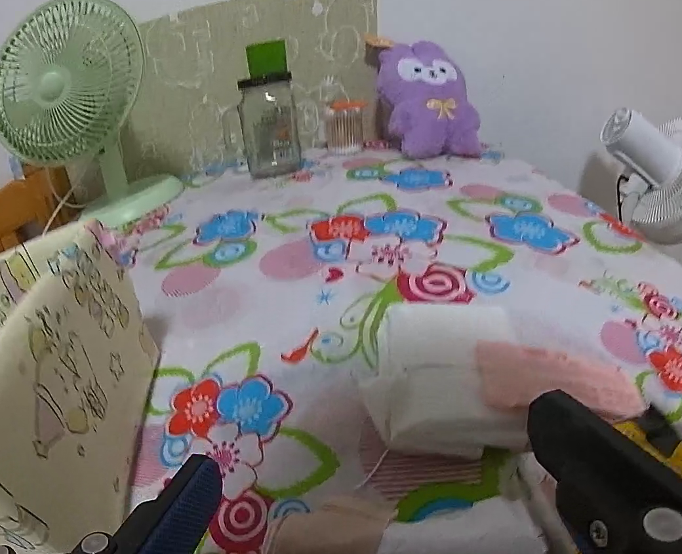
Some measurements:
The depth at point (320, 334) is 233 mm.
distance from the yellow cartoon-print pack at (671, 450) to the purple plush toy at (432, 99) is roughly 523 mm
The depth at the purple plush toy at (432, 99) is 522 mm.
Looking at the pink pack at (553, 377) and the yellow cartoon-print pack at (671, 450), what sits nearer the lens is the yellow cartoon-print pack.
